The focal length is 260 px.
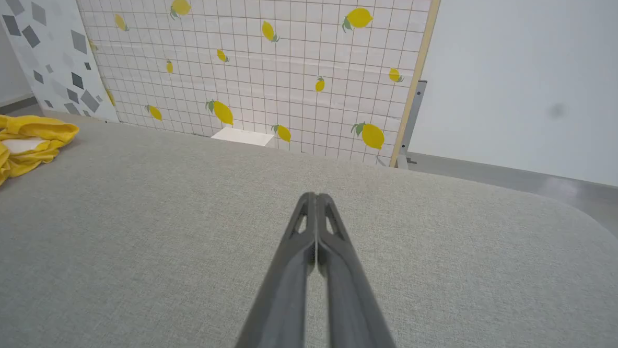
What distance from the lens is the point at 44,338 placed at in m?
0.187

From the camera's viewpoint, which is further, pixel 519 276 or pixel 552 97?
pixel 552 97

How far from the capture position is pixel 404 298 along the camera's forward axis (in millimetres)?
230

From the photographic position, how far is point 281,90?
901mm

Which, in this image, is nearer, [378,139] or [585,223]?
[585,223]

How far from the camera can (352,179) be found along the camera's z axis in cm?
39.1

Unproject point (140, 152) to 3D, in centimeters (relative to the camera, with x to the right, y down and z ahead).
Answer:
(-27.8, -3.5, 41.7)

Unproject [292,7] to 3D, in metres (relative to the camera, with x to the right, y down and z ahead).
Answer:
(-0.047, -0.494, 0.756)

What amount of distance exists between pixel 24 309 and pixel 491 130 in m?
1.235

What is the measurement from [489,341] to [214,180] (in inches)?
13.59

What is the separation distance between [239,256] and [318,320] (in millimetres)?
99

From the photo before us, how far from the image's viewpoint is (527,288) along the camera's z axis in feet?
0.811

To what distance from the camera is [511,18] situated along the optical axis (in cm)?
77.7

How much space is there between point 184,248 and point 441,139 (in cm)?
103.4

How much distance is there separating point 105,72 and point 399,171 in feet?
4.115

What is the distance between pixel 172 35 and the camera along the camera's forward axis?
893mm

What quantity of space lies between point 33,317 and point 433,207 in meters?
0.434

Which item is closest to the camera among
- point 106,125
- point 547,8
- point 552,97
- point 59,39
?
point 106,125

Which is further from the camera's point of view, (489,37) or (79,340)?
(489,37)

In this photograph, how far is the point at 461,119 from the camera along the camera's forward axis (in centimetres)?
97.0

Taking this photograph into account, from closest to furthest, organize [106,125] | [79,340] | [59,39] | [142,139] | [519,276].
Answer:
[79,340] → [519,276] → [142,139] → [106,125] → [59,39]

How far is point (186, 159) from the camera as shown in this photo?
41.1cm

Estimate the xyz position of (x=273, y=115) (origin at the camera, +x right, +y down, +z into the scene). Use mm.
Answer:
(-129, -217, 959)
